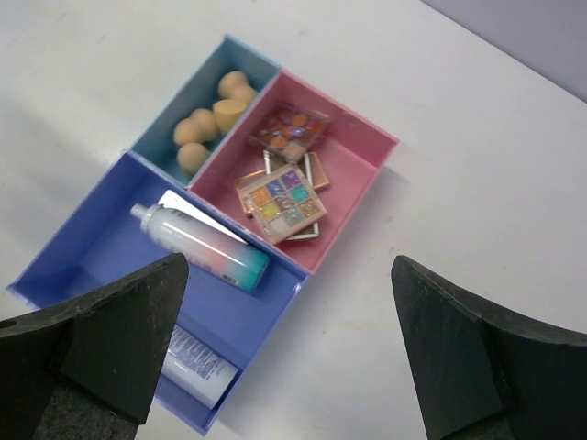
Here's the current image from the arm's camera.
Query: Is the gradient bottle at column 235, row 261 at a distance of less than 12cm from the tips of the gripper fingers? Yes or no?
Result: no
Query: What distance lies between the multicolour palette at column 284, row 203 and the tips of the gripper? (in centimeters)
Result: About 24.4cm straight-line.
